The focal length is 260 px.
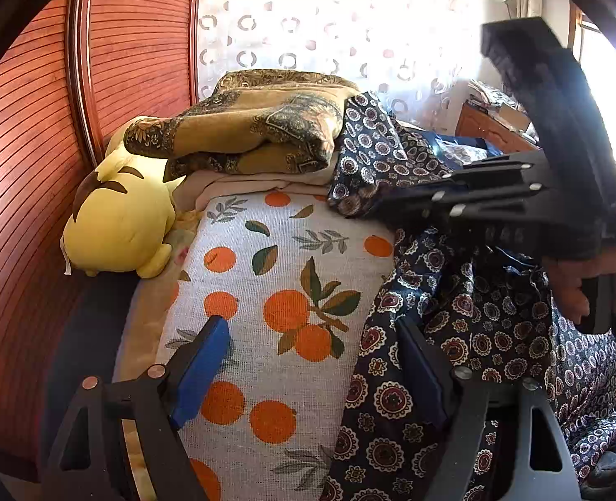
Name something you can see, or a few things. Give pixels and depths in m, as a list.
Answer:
- bed (275, 268): 0.152 m
- yellow plush toy (117, 226): 0.332 m
- navy patterned garment (462, 330): 0.113 m

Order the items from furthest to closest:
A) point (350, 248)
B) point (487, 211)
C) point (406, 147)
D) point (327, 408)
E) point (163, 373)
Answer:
1. point (406, 147)
2. point (350, 248)
3. point (487, 211)
4. point (327, 408)
5. point (163, 373)

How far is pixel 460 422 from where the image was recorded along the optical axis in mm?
48

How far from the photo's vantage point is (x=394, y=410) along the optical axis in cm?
8.4

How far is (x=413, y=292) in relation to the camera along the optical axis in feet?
0.417

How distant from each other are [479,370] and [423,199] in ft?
0.372

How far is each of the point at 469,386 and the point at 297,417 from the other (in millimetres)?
72

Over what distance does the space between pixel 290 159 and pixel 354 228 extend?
69 millimetres

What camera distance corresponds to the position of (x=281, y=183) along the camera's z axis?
199mm

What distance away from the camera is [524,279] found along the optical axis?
148 mm

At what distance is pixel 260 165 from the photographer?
0.594 ft

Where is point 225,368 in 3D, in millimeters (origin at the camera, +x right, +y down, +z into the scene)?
(-39, 55, 107)

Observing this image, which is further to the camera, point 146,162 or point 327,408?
point 146,162

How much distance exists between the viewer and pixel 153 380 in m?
0.065

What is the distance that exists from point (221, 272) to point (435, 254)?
0.131 m

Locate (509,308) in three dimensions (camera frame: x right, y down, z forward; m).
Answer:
(0.142, 0.040, 0.136)

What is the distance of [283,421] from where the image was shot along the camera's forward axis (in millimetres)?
93

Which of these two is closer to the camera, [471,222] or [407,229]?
[471,222]
